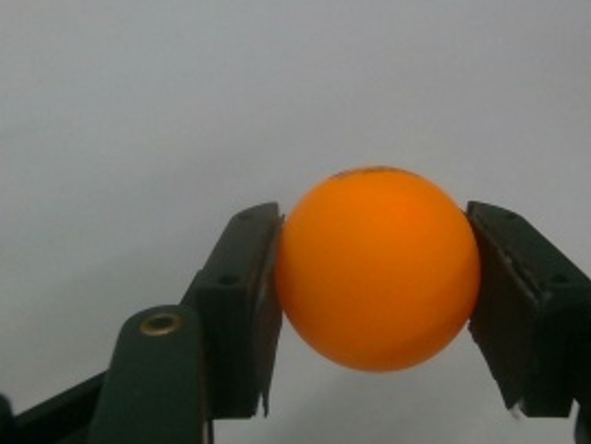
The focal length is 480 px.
Input: what's the gap in depth from the orange ball near (373,279) to pixel (203,16)
Measure in millimeters. Digits only.
Output: 215
Input: Work out how far pixel (129,5) is from the camera's viewpoint. Measure in millimeters. Digits only.
Output: 282
Input: Tell me the distance between the camera and pixel (151,217). Measure in millimeters. Digits only.
Output: 203
Input: Can you tell me whether pixel (495,224) or pixel (93,217) is closer to the camera?
Output: pixel (495,224)
Input: Seen from the camera, which is farther off, pixel (539,352) or pixel (239,162)?
Output: pixel (239,162)
